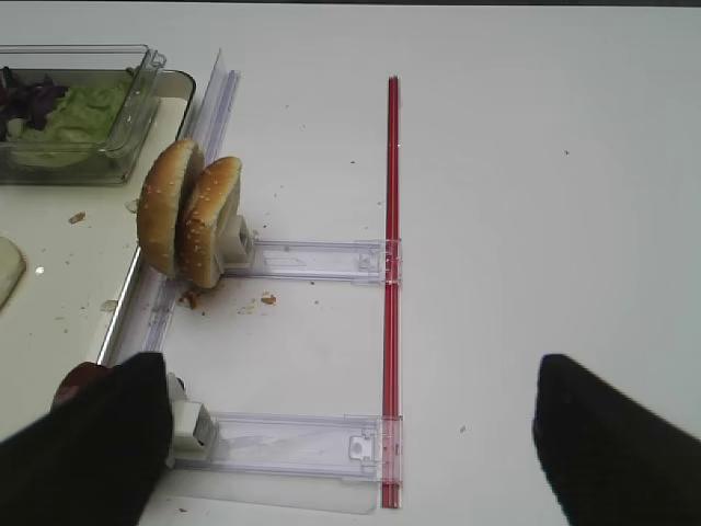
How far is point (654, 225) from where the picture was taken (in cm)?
42.4

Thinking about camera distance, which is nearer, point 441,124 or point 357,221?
point 357,221

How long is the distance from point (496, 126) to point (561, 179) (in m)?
0.080

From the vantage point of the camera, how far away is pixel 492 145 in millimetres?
481

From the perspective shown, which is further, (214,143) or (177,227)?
(214,143)

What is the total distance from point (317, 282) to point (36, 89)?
1.060 ft

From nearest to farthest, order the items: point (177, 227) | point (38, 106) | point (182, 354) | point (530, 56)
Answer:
point (177, 227)
point (182, 354)
point (38, 106)
point (530, 56)

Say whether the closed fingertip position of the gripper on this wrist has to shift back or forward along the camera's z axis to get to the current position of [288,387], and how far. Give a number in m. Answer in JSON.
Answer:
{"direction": "forward", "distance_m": 0.229}

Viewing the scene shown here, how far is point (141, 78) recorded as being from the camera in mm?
461

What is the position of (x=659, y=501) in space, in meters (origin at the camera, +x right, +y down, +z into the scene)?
(0.042, 0.035, 0.075)

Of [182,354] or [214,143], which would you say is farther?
[214,143]

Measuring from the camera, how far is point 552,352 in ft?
1.204

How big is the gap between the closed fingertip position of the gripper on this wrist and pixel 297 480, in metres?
0.223

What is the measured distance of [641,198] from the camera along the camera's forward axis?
440mm

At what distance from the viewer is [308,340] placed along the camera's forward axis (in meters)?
0.368

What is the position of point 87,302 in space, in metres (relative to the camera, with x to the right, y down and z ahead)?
(-0.192, 0.041, 0.388)

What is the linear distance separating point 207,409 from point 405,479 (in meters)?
0.130

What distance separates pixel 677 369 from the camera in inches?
13.87

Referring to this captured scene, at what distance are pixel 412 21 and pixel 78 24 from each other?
37.4 centimetres

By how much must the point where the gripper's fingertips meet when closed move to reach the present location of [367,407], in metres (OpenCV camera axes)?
(0.009, 0.069, 0.220)

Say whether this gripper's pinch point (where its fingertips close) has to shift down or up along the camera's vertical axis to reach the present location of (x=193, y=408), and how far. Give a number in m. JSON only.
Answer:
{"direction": "down", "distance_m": 0.057}

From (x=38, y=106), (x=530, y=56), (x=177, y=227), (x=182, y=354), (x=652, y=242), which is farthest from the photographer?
(x=530, y=56)

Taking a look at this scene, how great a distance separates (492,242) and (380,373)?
0.458 ft

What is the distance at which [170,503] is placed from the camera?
308mm

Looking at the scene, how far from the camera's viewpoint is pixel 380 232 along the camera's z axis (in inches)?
16.64

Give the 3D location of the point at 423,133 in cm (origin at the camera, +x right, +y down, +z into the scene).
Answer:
(6.4, -10.4, 49.2)

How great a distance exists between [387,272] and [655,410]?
0.636ft
